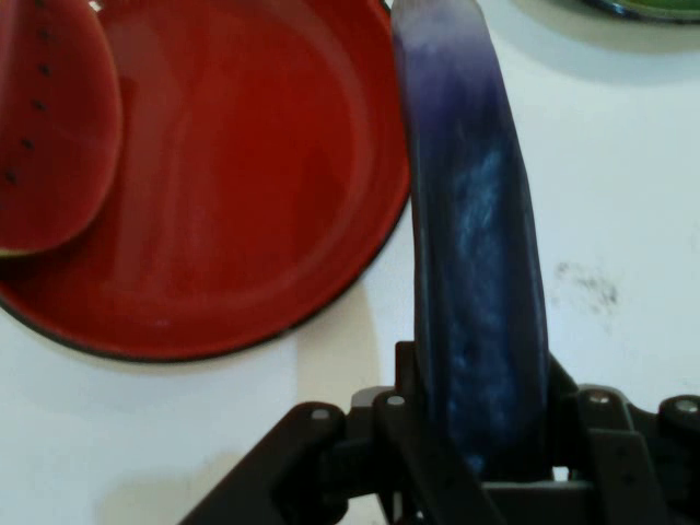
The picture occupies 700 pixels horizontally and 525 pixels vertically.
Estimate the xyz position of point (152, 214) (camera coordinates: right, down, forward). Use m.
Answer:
(-0.104, -0.025, 0.350)

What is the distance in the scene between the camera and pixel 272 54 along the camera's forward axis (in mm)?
367

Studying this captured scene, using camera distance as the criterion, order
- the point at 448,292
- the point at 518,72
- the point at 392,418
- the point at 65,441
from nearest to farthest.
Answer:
1. the point at 392,418
2. the point at 448,292
3. the point at 65,441
4. the point at 518,72

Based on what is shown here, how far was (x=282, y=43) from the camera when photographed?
0.367m

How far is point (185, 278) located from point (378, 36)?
16.0 cm

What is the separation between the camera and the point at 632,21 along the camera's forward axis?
14.87 inches

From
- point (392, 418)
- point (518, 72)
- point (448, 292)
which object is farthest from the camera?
point (518, 72)

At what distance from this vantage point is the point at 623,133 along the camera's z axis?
1.193 ft

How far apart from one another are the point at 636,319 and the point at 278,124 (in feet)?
0.703

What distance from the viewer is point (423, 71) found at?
0.153 meters

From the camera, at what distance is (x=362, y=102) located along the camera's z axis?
1.167 ft

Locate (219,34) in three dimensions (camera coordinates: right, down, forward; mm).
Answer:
(-73, -126, 370)

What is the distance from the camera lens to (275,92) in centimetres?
36.4

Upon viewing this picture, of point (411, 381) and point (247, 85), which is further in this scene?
point (247, 85)

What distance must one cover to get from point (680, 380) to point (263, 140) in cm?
24.9

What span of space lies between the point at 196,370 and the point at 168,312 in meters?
0.033

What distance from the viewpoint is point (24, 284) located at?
31.6 cm

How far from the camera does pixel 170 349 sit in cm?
32.1

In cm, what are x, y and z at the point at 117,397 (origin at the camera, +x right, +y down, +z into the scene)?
(-11.7, 6.8, 33.4)

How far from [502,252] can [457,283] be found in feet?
0.040

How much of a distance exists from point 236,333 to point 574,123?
0.214m

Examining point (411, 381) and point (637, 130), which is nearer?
point (411, 381)

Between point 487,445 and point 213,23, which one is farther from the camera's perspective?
point 213,23
